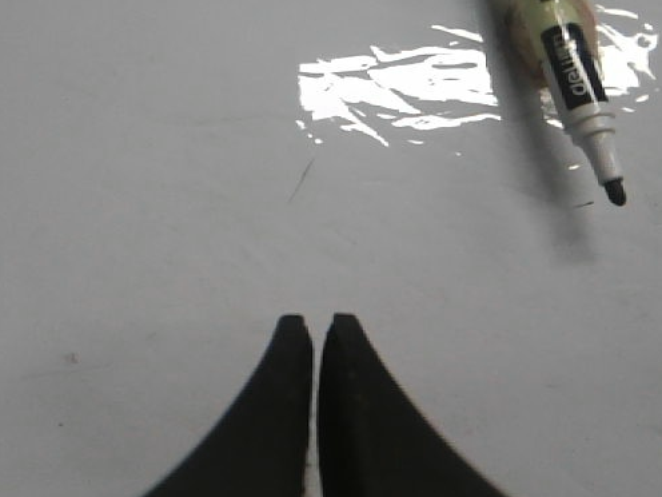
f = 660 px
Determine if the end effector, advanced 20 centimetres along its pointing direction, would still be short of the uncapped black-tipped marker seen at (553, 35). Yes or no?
no
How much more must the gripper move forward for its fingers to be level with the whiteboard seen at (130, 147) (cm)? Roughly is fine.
That'd be 11 centimetres.
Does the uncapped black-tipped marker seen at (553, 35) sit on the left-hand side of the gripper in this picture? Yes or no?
no
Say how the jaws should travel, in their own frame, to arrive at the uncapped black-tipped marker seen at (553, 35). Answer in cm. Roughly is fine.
Go 8 centimetres right, 4 centimetres up and 11 centimetres forward.
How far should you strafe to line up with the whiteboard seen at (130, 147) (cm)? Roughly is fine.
That's 6 centimetres left.
